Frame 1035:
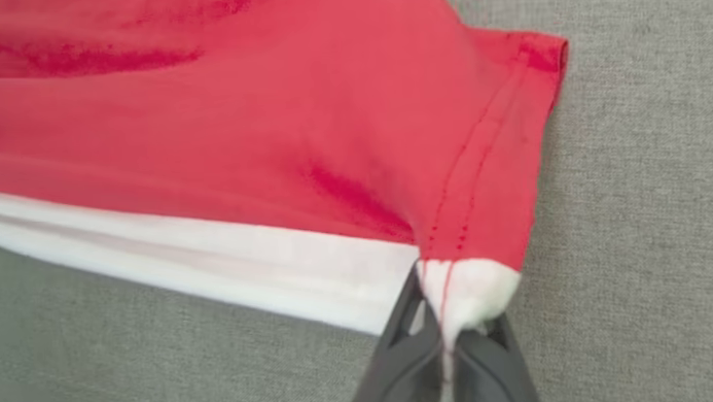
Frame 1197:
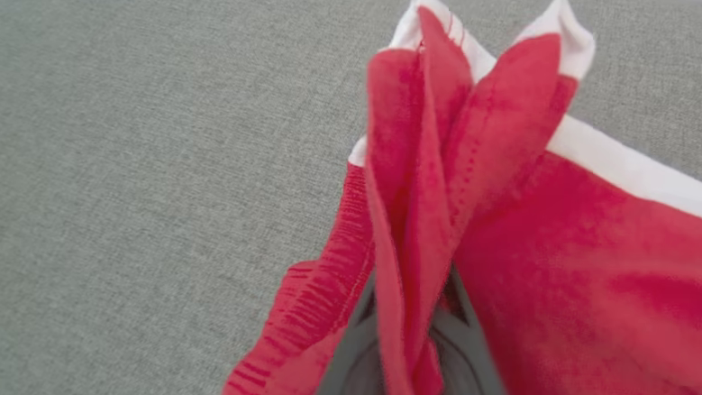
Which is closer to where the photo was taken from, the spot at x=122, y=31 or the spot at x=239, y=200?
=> The spot at x=239, y=200.
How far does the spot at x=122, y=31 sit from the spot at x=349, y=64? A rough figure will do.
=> ~120 mm.
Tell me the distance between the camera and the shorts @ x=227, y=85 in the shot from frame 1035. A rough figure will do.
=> ~215 mm.
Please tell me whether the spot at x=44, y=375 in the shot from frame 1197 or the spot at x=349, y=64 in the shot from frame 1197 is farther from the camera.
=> The spot at x=349, y=64 in the shot from frame 1197.
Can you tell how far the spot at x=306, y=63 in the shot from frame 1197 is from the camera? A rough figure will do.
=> ~206 mm.
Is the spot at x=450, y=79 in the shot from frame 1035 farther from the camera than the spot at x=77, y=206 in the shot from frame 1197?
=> No.
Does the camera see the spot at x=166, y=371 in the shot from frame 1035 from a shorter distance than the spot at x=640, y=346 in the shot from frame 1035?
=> No.
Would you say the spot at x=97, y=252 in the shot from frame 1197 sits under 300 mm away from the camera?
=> Yes.
